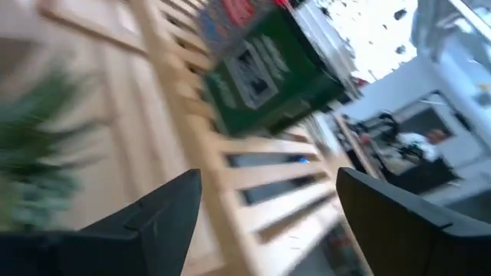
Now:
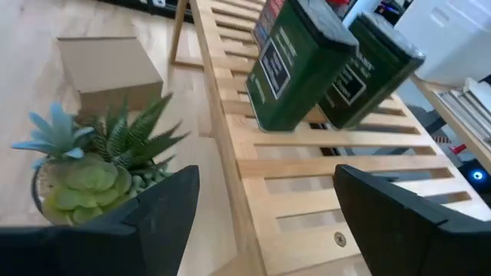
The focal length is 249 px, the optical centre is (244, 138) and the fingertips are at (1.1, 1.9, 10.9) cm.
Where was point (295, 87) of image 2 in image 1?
[279, 102]
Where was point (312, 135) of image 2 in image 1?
[258, 143]
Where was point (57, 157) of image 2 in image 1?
out of view
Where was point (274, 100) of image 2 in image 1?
[250, 108]
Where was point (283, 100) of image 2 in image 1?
[262, 111]
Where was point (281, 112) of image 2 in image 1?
[254, 122]
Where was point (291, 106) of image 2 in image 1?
[265, 118]
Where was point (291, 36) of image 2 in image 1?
[283, 50]
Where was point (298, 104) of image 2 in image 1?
[271, 117]
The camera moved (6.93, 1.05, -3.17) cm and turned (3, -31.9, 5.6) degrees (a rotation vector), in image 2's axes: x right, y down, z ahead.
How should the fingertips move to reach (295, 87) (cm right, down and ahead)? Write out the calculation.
Same point in image 1: (279, 102)
Lens distortion: small
Without the rotation = (279, 102) rotated by (-3, 31.9, -5.6) degrees = (446, 95)
Shift in x = 446 - 295 = 151 px
Pixels from centre = 446 - 244 = 202 px
Depth = (focal length * move right - pixels from centre * move ahead) / shift = (249 * 6.93 - 202 * (-3.17)) / 151 = (1725.57 - (-640.34)) / 151 = 2365.91 / 151 = 15.7 cm
Right of the camera = (x - centre x) * depth / focal length = (295 - 244) * 15.7 / 249 = 3.2 cm
Down from the camera = (y - centre y) * depth / focal length = (87 - 138) * 15.7 / 249 = -3.2 cm
From the fingertips = (right, down, depth) - fingertips = (3.2, -3.2, 15.7) - (1.1, 1.9, 10.9) = (2.1, -5.1, 4.8) cm
Between the fingers? no
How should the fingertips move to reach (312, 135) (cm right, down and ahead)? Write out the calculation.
Same point in image 1: (258, 143)
Lens distortion: small
Without the rotation = (258, 143) rotated by (-3, 31.9, -5.6) degrees = (420, 149)
Shift in x = 420 - 312 = 108 px
Pixels from centre = 420 - 244 = 176 px
Depth = (focal length * move right - pixels from centre * move ahead) / shift = (249 * 6.93 - 176 * (-3.17)) / 108 = (1725.57 - (-557.92)) / 108 = 2283.49 / 108 = 21.1 cm
Right of the camera = (x - centre x) * depth / focal length = (312 - 244) * 21.1 / 249 = 5.8 cm
Down from the camera = (y - centre y) * depth / focal length = (135 - 138) * 21.1 / 249 = -0.3 cm
From the fingertips = (right, down, depth) - fingertips = (5.8, -0.3, 21.1) - (1.1, 1.9, 10.9) = (4.7, -2.2, 10.2) cm
Between the fingers? no
